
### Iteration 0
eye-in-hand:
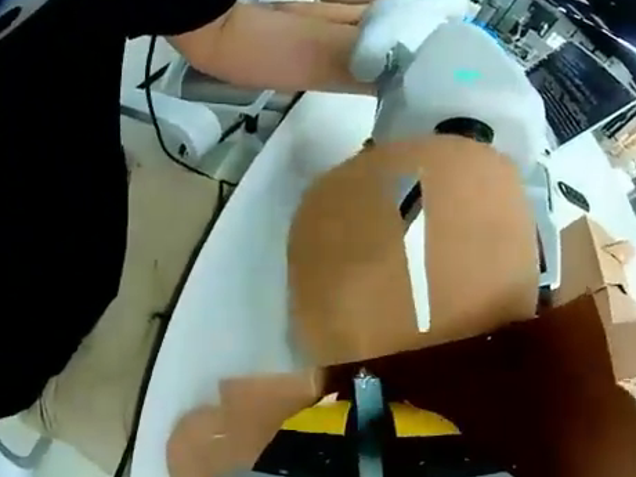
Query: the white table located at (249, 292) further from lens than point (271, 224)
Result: No
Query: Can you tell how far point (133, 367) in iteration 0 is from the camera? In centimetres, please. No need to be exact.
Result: Approx. 25 cm
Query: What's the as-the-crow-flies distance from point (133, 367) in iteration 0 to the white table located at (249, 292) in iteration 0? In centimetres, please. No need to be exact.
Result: Approx. 20 cm

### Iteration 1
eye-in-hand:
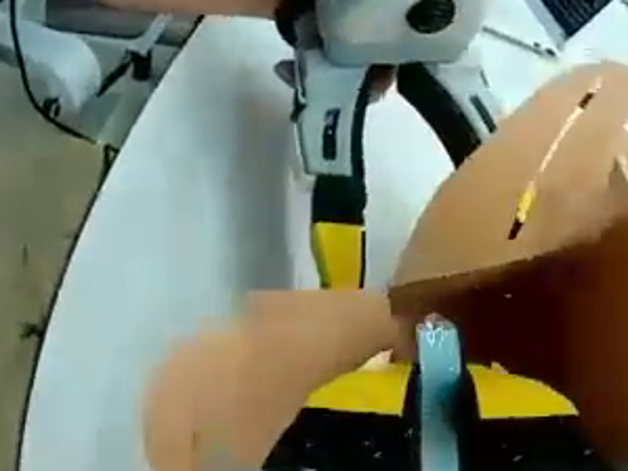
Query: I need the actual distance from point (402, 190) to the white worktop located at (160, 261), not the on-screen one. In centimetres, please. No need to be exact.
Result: Approx. 18 cm

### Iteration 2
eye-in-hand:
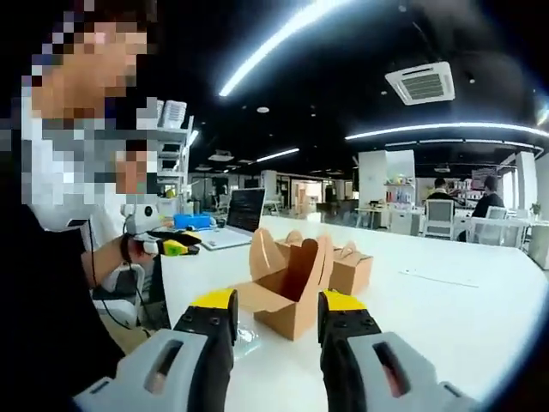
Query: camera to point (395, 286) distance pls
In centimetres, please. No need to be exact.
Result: Approx. 37 cm
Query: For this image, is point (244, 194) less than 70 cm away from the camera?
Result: No
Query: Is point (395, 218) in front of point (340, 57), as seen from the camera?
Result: No

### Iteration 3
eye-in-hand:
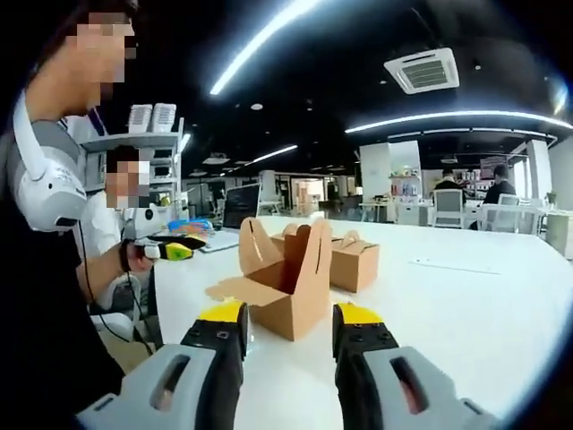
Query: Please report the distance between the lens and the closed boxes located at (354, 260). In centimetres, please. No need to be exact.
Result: Approx. 34 cm
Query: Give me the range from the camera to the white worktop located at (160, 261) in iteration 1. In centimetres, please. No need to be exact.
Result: Approx. 24 cm
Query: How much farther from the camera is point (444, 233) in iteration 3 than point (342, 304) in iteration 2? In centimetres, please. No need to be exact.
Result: 60 cm
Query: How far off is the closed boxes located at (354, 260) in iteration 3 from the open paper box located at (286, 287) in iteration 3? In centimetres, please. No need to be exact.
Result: Approx. 14 cm
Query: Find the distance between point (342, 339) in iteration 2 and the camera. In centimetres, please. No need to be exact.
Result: Approx. 6 cm
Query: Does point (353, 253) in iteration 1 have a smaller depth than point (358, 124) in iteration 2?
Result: Yes
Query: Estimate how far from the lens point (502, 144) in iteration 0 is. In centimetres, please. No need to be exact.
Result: Approx. 9 cm
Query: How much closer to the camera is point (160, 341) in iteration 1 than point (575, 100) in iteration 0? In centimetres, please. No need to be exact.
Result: 18 cm
